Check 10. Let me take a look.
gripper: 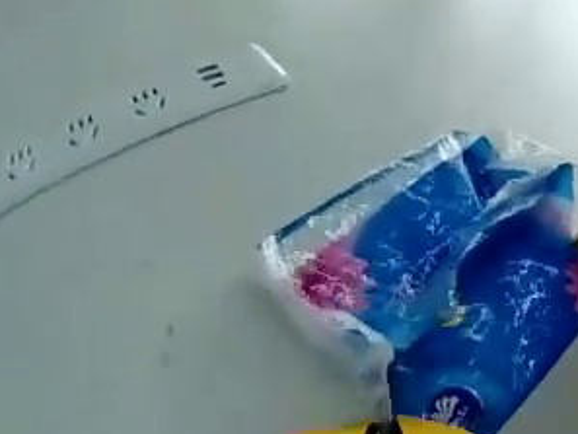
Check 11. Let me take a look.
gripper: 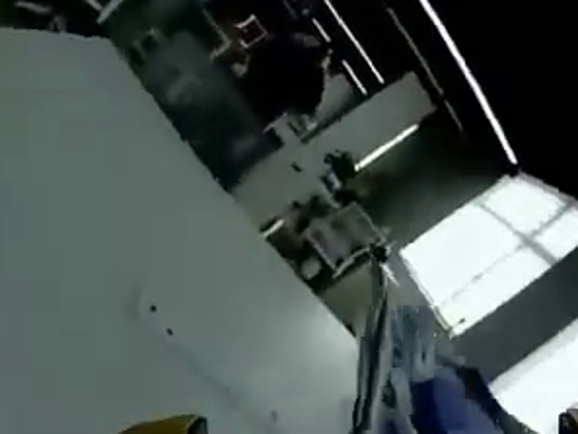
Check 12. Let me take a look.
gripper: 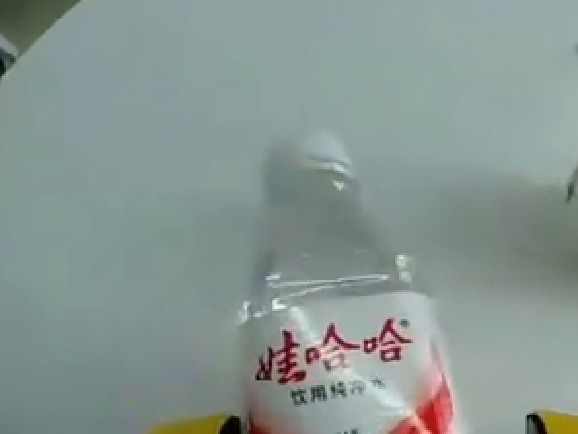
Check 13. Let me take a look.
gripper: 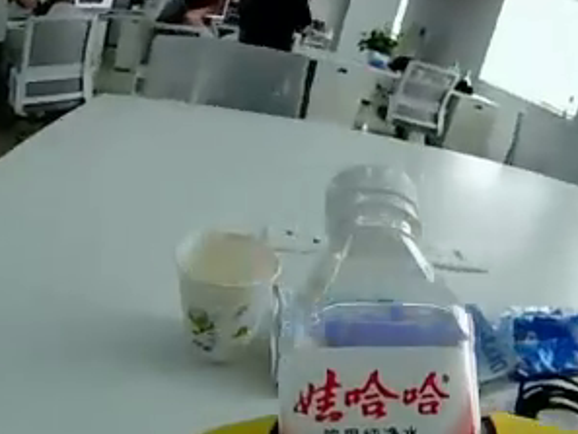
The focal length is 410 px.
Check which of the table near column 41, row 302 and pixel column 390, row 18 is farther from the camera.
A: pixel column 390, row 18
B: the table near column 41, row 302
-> A
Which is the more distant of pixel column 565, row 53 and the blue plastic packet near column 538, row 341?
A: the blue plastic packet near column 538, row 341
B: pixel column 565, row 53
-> B
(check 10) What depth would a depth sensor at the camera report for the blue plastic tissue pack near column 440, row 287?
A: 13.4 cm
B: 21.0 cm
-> A
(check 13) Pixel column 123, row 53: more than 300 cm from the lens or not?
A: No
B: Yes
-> B
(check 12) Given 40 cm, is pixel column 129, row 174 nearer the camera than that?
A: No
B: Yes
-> B
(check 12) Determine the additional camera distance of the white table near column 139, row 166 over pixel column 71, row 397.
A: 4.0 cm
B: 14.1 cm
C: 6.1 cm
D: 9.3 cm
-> C
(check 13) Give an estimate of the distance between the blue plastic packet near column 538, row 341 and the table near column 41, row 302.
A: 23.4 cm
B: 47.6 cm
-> B
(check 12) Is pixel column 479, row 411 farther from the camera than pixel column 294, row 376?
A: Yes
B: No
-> A
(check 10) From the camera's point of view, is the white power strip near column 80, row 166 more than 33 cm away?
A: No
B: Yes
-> A
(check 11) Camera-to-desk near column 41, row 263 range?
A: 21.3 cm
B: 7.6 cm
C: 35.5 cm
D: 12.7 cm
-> C
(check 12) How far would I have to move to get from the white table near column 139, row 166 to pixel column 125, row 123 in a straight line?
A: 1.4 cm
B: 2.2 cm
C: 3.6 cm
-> C
